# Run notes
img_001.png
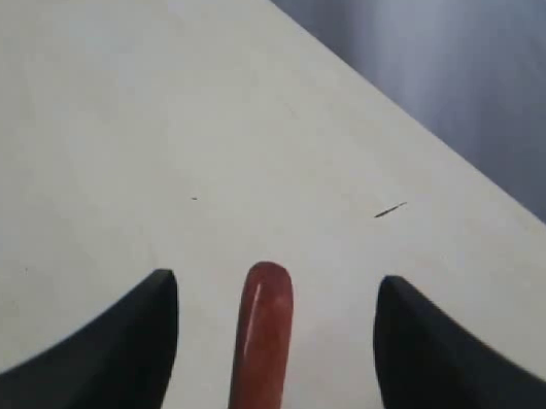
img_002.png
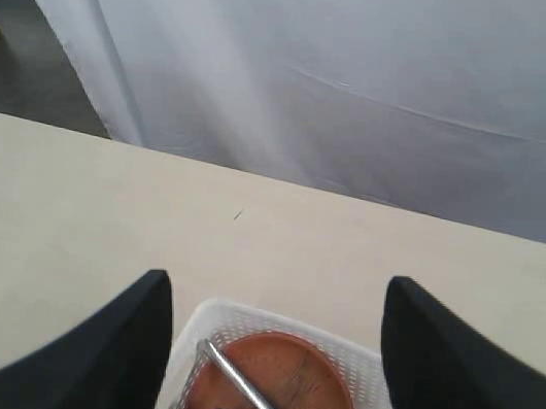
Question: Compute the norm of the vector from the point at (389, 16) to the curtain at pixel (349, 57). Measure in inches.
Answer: 3.9

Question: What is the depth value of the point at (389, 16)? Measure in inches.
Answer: 29.2

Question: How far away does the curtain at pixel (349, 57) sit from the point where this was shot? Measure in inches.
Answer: 32.4

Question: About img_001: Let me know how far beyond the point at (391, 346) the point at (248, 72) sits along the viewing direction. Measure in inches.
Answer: 9.3

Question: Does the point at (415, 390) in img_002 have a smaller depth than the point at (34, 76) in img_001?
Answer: yes

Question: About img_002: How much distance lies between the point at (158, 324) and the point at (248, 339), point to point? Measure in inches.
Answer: 14.6

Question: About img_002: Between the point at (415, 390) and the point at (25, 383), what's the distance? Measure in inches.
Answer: 2.7

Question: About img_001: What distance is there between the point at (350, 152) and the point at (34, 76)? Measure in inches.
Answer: 8.0

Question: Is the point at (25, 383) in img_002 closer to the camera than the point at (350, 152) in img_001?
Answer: yes

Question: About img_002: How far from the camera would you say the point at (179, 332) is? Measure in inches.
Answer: 21.5

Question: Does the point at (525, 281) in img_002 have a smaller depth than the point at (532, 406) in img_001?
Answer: no

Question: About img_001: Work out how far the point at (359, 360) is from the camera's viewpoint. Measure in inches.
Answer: 9.9

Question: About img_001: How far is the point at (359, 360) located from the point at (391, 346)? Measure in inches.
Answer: 6.0

